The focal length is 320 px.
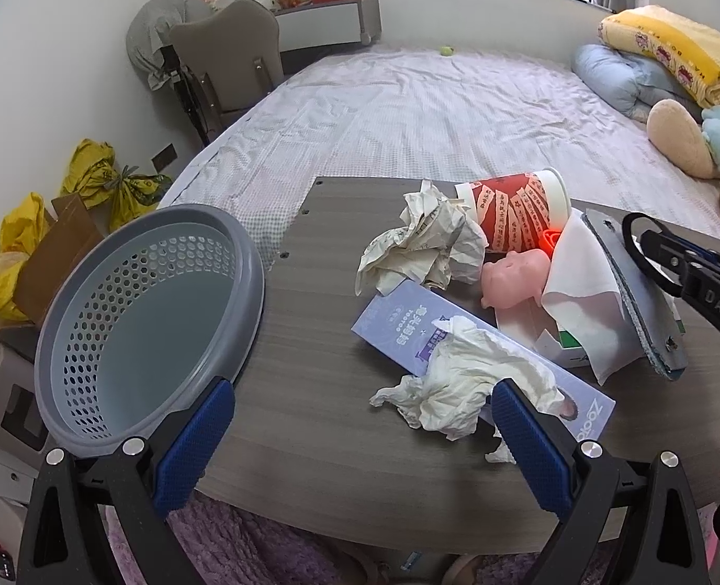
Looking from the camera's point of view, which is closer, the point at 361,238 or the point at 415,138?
the point at 361,238

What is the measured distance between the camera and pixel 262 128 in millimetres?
663

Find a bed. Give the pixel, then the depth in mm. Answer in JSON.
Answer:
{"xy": [415, 107], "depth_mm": 656}

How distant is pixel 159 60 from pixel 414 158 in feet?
4.18

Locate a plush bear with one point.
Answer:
(718, 148)

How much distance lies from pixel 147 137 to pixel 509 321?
5.512ft

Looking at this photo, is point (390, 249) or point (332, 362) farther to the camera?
point (332, 362)

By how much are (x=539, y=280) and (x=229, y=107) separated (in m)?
1.41

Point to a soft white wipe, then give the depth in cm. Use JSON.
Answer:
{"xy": [585, 296], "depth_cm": 15.9}

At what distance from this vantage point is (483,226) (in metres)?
0.21

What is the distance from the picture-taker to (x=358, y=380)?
194 mm

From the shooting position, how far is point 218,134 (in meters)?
1.26

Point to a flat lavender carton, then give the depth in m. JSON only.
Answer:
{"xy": [400, 327], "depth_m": 0.173}

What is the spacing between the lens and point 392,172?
0.48 meters

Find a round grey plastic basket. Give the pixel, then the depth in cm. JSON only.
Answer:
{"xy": [149, 321], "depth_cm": 35.7}

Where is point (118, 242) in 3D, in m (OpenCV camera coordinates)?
(-0.280, -0.057, 0.292)

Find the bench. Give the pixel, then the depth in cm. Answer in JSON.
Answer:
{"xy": [310, 442], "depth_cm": 17.3}

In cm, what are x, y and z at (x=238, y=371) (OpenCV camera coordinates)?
(-8.1, 5.3, 19.9)

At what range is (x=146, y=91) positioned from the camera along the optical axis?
3.474ft

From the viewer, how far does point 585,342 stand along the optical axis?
15.5 cm

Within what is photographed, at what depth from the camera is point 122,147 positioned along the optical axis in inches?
41.10

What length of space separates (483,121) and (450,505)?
2.322ft

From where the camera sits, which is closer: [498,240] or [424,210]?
[424,210]
